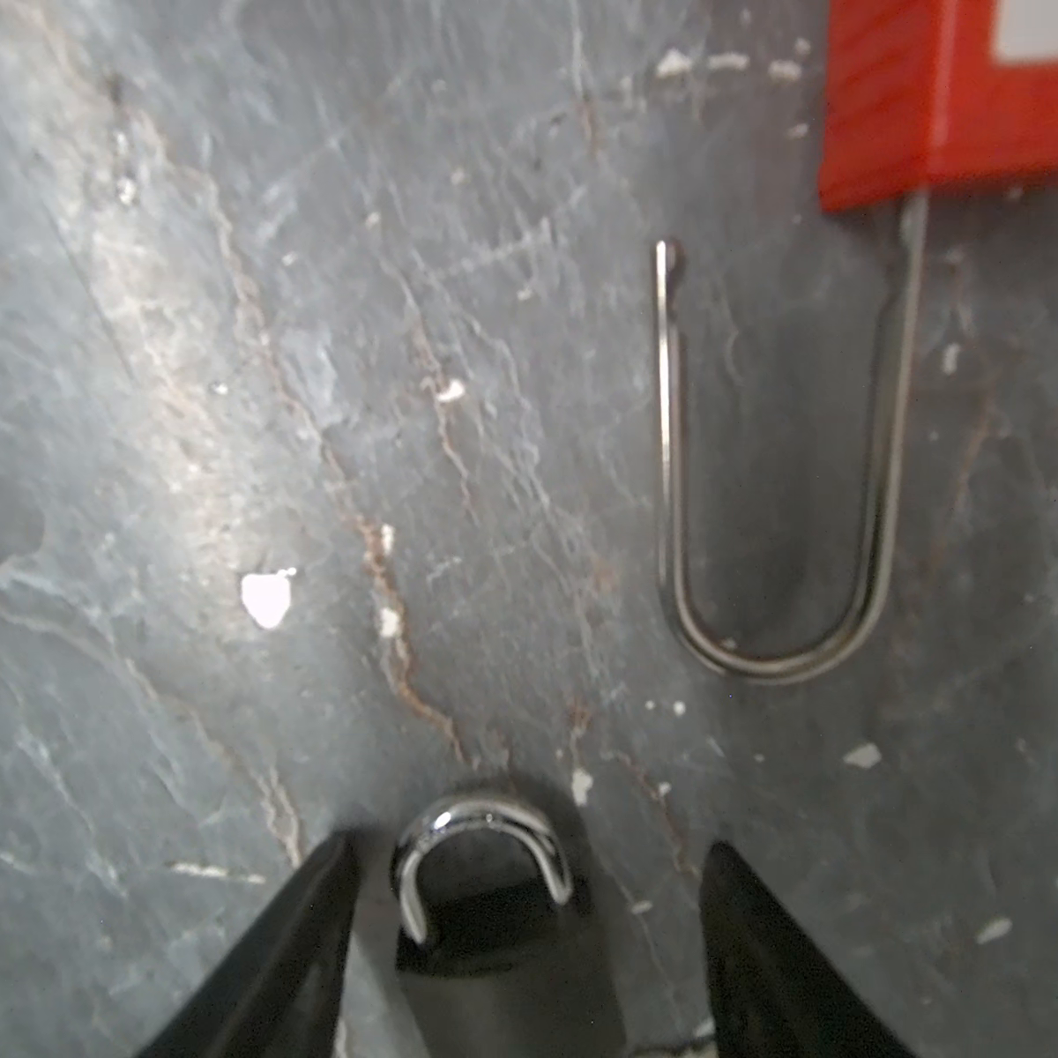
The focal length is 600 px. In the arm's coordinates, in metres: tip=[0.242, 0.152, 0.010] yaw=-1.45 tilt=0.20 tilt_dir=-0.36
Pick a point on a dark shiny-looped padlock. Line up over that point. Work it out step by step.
Dark shiny-looped padlock: at (504, 954)
Where the gripper would land: (519, 861)
Gap right in the image ≈ -0.002 m
Gap up in the image ≈ -0.011 m
Image right, in the arm's axes = (cos(yaw), sin(yaw)) = (cos(-1.45), sin(-1.45)) = (0.121, -0.993)
Image up, in the arm's axes = (-sin(yaw), cos(yaw)) = (0.993, 0.121)
Move = gap right × image right + gap up × image up = -0.002 × (0.121, -0.993) + (-0.011) × (0.993, 0.121) = (-0.011, 0.001) m
Target = tip + move = (0.242, 0.152) + (-0.011, 0.001) = (0.231, 0.153) m
Length of the move = √((-0.011)² + 0.001²) = 0.011 m
Lined up already (within 0.02 m)? 0.011 < 0.02, so yes
